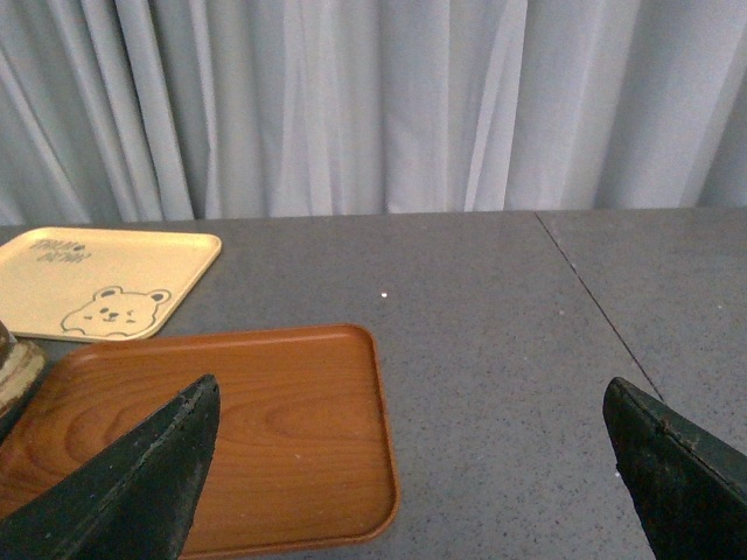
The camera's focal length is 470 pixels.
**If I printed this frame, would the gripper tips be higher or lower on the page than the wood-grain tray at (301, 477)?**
higher

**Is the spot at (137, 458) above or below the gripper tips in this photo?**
below

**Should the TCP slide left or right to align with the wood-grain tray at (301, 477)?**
left

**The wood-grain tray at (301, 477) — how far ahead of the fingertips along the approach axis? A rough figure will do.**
6 inches

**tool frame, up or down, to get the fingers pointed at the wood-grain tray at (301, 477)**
down

